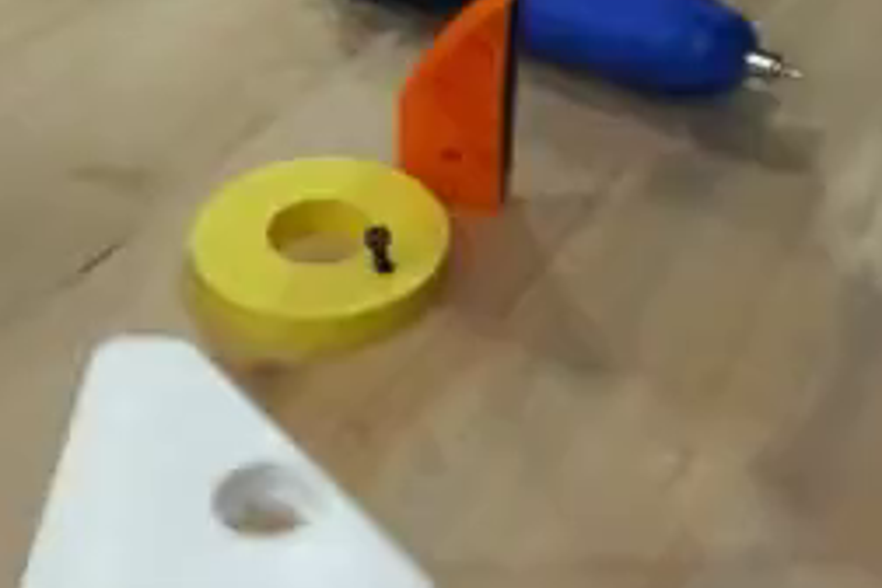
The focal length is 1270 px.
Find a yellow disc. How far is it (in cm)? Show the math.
Pixel: (299, 295)
Opposite edges: (195, 275), (451, 232)
Size in pixels = sqrt((451 - 195)^2 + (275 - 232)^2) = 260 px
Real size: about 8.7 cm
Depth = focal length * real size / size in pixels = 1270 * 8.7 / 260 = 42.5 cm
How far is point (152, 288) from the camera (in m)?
0.435
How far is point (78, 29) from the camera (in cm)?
58.2
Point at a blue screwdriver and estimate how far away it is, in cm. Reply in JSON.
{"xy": [617, 22], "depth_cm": 51.9}
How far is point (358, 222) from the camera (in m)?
0.450
